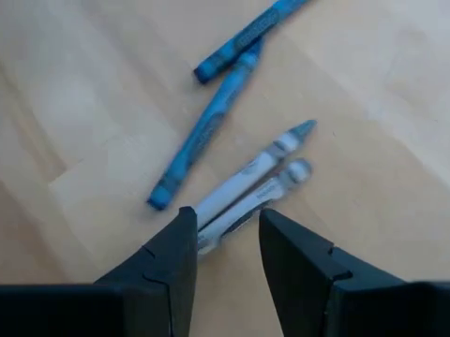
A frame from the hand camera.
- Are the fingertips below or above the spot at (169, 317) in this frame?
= above
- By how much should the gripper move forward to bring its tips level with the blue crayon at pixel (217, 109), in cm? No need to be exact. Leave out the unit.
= 4
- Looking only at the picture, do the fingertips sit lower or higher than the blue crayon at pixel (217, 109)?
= lower
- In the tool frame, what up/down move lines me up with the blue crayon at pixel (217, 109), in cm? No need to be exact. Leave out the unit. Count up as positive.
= 3
